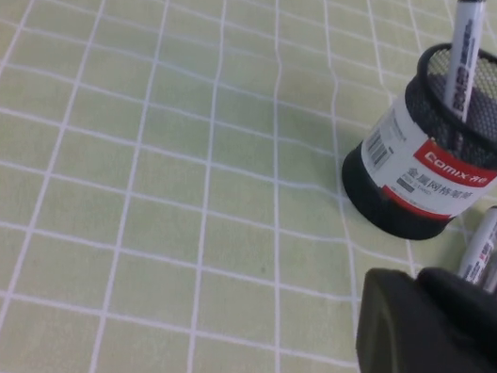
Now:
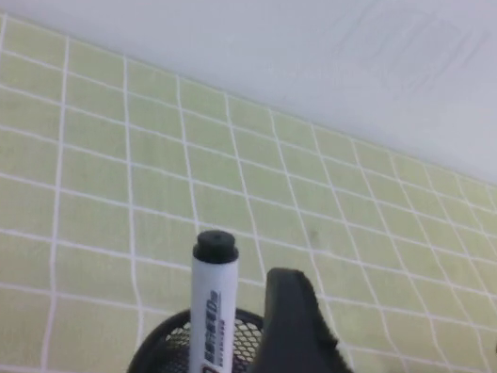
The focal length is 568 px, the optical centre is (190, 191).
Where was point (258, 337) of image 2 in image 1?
[488, 70]
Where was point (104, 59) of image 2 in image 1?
out of view
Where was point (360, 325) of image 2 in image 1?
out of view
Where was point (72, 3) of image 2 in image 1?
out of view
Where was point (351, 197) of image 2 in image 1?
out of view
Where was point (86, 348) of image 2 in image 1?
[356, 111]
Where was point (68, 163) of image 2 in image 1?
[330, 11]
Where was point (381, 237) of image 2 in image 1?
out of view
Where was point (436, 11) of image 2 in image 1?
out of view
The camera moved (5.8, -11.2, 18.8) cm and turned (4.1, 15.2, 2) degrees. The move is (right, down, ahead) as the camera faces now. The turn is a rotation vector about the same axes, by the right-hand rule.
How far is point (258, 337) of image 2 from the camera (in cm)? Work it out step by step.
In image 1: (488, 70)
Lens distortion: small
With the camera's turn undone = (488, 70) rotated by (-4.1, -15.2, -2) degrees = (310, 114)
Disparity in y = 114 - 337 = -223 px
Pixels from centre = 114 - 191 = -77 px
Depth = (focal length * move down - pixels from centre * move ahead) / disparity = (568 * (-11.2) - (-77) * 18.8) / (-223) = (-6361.6 - (-1447.6)) / (-223) = -4914 / (-223) = 22.0 cm
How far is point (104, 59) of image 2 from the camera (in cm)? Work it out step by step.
In image 1: out of view, so can't triangulate
Depth by eye: about 47.1 cm
